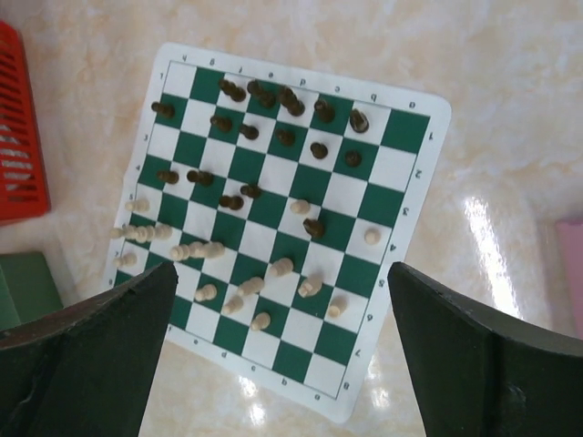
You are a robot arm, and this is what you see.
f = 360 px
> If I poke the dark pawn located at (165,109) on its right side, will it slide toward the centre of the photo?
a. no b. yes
a
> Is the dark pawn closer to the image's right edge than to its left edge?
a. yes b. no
b
